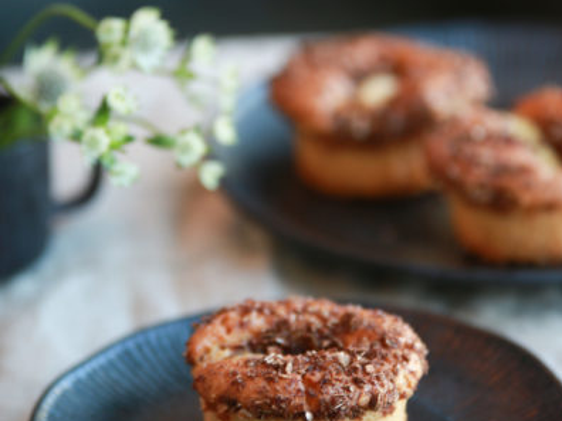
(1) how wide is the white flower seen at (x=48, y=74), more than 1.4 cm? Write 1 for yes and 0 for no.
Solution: 1
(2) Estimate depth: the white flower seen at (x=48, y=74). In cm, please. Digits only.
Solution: 60.8
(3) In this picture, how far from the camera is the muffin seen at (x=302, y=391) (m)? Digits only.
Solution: 0.474
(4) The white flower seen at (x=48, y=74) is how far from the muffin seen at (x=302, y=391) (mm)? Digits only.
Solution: 206
